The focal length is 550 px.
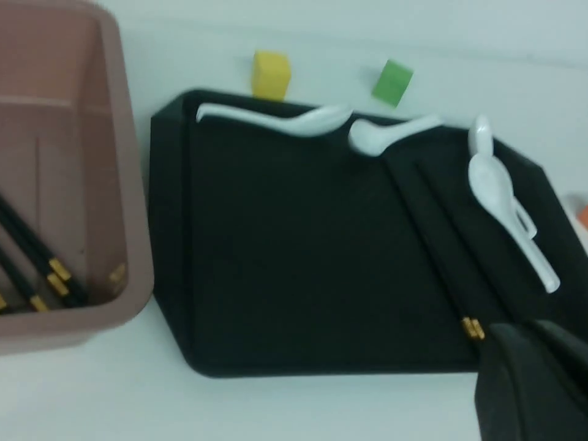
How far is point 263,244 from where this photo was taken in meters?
0.465

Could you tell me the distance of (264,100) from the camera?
568 mm

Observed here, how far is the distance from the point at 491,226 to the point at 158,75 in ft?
1.228

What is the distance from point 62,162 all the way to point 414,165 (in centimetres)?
34.7

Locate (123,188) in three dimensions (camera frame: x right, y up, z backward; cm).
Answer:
(-11.0, 2.1, -35.9)

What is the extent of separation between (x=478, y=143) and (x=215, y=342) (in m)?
0.382

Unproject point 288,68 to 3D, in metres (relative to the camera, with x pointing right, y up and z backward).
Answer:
(-0.005, 0.158, -0.579)

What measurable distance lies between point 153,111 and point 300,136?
144mm

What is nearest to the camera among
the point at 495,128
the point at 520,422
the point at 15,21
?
the point at 520,422

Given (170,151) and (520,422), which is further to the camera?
(170,151)

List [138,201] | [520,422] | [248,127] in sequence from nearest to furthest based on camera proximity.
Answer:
[520,422], [138,201], [248,127]

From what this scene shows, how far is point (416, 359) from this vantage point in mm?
444

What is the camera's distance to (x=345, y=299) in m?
0.457

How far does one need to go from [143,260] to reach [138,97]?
249 mm

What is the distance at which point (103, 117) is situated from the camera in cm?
41.8

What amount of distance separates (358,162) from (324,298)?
0.174 m

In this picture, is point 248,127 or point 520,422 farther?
point 248,127

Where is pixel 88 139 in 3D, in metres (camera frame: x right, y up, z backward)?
(-0.168, 0.066, -0.457)

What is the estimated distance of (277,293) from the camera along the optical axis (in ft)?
1.447

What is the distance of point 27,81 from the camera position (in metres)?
0.477

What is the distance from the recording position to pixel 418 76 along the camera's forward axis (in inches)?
28.02

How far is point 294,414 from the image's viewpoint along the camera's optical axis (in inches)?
15.37
